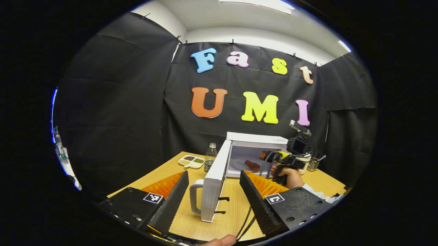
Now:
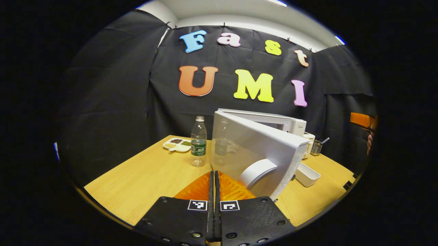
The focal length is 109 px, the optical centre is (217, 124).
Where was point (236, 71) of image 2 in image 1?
[244, 93]
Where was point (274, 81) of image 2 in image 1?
[279, 102]
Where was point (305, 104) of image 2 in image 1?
[308, 123]
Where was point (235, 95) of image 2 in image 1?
[243, 117]
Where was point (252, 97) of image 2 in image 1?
[258, 119]
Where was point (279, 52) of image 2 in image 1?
[285, 71]
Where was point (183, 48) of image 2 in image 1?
[195, 67]
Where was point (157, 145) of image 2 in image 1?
[173, 161]
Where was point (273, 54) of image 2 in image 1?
[280, 73]
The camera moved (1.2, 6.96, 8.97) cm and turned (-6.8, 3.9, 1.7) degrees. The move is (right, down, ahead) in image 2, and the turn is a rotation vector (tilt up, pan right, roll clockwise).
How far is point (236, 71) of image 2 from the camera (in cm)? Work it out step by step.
Match in image 1: (244, 93)
Lens distortion: too large to triangulate
Depth: about 75.8 cm
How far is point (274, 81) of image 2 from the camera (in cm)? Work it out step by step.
Match in image 1: (279, 102)
Lens distortion: too large to triangulate
Depth: about 76.4 cm
